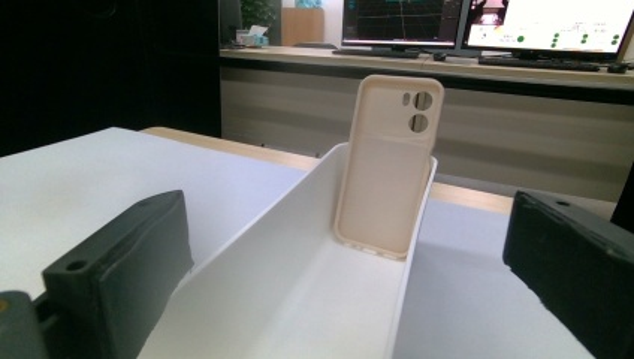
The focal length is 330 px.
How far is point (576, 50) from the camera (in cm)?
136.9
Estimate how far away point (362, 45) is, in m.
1.779
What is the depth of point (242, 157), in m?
0.540
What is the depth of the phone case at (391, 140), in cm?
32.1
